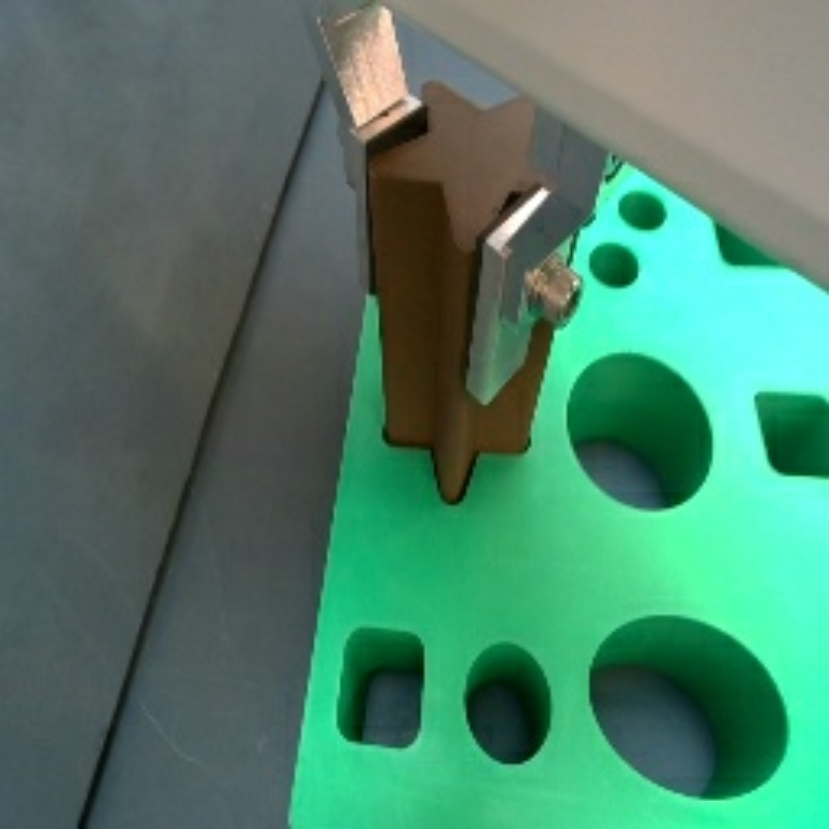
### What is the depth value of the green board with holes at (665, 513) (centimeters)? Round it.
About 17 centimeters.

